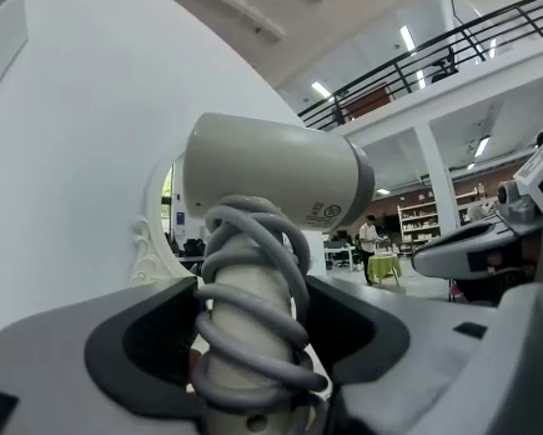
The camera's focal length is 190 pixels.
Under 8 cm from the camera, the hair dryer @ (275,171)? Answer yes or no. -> No.
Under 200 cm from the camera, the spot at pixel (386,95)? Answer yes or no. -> No.
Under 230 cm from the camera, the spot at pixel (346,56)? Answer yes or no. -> No.
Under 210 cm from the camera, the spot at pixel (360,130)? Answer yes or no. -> No.
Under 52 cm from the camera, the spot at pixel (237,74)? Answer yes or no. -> No.
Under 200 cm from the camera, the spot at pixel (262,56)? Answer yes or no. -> No.
